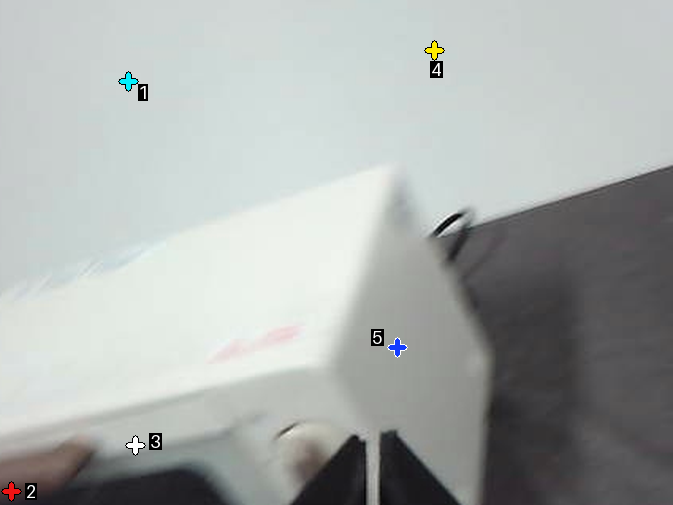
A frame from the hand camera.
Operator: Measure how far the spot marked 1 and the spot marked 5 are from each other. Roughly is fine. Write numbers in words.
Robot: fifty-one centimetres
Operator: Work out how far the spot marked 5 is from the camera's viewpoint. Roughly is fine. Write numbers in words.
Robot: thirty-six centimetres
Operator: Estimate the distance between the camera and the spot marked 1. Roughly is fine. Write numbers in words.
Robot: seventy-six centimetres
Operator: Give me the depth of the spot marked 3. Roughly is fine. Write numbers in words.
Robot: thirty-six centimetres
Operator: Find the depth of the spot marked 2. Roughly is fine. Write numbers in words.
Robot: thirty-six centimetres
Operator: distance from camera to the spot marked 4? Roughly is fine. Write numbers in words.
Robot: seventy centimetres
